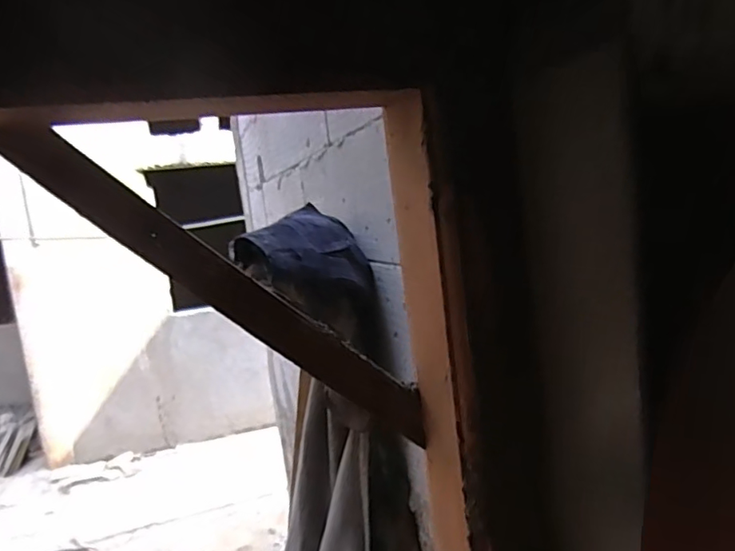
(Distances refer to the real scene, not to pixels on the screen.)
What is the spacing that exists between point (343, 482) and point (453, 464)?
0.543m

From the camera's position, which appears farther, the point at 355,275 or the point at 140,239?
the point at 355,275

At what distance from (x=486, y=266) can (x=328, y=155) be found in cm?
71.9

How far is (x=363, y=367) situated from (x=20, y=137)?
0.843 ft

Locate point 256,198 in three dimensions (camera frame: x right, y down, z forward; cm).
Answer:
(-37.8, -26.4, 191.1)

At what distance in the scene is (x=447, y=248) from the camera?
33.9 centimetres

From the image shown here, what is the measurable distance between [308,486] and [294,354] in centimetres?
60.9

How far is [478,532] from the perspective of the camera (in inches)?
14.22

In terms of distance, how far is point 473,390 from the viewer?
1.142 feet

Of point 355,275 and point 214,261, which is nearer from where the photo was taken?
point 214,261

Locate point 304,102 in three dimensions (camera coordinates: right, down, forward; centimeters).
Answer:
(-3.7, -10.3, 33.2)

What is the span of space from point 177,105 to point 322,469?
2.404ft

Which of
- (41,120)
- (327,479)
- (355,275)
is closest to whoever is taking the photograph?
(41,120)

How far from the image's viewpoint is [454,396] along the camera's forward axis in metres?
0.355

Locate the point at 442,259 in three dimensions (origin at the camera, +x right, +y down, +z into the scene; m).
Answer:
(0.046, -0.010, 0.342)

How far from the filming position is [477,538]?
1.187 feet

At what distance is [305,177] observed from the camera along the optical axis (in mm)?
1198

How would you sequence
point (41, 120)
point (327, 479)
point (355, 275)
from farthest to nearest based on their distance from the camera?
point (327, 479) > point (355, 275) > point (41, 120)

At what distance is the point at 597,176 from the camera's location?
0.269 m

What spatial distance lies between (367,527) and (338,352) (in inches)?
22.32

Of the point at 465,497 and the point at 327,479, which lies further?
the point at 327,479

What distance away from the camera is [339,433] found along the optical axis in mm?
885

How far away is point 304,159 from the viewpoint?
1.172 meters
